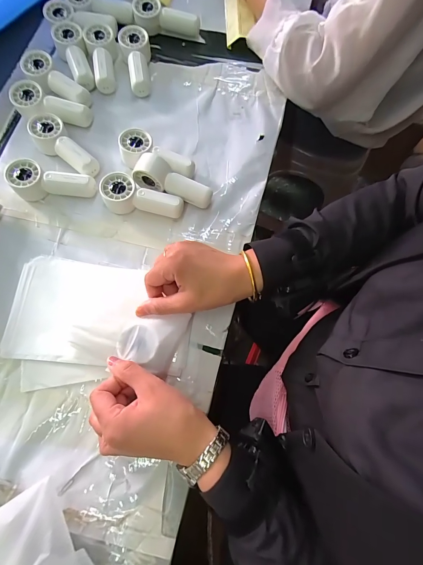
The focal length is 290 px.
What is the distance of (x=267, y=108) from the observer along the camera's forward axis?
47.2 centimetres

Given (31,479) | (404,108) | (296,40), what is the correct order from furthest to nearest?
(404,108)
(296,40)
(31,479)

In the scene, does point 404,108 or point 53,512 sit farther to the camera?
point 404,108

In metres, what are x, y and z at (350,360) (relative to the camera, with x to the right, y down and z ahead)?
(0.103, 0.058, 0.217)

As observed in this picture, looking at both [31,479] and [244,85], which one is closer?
[31,479]

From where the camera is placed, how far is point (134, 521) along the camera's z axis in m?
0.32

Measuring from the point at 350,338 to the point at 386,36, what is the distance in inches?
16.93

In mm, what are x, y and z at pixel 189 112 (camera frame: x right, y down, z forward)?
(-35, -272, 469)

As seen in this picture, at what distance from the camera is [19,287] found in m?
0.37

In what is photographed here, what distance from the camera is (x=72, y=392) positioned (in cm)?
34.8

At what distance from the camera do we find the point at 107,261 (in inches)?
15.45

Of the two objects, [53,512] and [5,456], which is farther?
[5,456]

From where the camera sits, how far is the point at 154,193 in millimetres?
396

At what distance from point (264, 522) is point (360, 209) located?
0.32 m

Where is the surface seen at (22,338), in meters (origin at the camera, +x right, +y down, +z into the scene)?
(-0.231, 0.068, 0.358)

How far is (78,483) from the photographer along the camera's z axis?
0.32 metres

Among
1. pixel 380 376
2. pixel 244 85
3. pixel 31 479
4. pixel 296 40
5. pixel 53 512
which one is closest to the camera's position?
pixel 380 376

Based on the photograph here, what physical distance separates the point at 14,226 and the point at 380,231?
1.527 feet

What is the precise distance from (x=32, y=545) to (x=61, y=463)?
0.224ft

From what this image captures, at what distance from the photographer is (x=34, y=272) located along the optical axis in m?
0.38

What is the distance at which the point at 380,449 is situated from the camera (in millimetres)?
168

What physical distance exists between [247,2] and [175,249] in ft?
1.64

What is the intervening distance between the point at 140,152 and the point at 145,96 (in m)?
0.12
